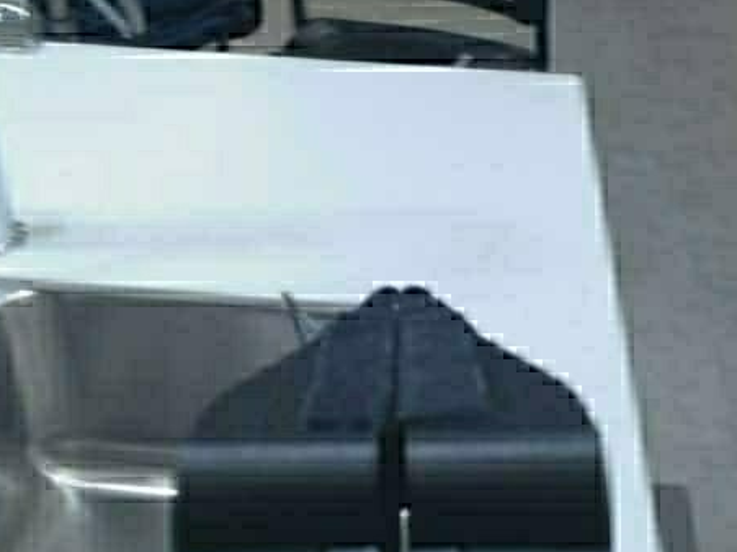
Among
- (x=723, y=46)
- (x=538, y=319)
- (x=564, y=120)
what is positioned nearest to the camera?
(x=538, y=319)

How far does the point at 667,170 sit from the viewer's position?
9.284ft

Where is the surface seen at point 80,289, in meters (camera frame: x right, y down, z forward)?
(-0.195, 0.009, 0.733)

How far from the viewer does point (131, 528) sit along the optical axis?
77.3cm

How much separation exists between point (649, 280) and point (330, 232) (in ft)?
5.62

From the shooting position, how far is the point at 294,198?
0.85 metres

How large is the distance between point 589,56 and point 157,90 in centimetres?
267.5

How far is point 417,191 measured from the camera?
0.86 meters

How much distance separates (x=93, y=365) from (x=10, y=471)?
0.380 ft

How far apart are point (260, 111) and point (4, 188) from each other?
0.932 ft

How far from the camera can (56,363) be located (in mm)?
758

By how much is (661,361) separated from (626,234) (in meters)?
0.51

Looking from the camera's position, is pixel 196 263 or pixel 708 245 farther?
pixel 708 245

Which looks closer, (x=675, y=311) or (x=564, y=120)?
(x=564, y=120)

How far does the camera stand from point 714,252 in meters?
2.48

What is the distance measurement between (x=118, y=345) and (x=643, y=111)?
2.65m

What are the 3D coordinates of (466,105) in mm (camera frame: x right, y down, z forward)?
(95, -167, 1020)

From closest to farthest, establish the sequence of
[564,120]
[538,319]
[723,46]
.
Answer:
[538,319] < [564,120] < [723,46]

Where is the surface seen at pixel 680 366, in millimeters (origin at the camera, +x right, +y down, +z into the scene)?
(632, 185, 2104)

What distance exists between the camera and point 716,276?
2.39m

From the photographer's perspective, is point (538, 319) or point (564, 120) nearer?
point (538, 319)

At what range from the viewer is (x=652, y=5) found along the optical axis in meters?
3.89

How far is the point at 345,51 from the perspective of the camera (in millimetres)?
2059
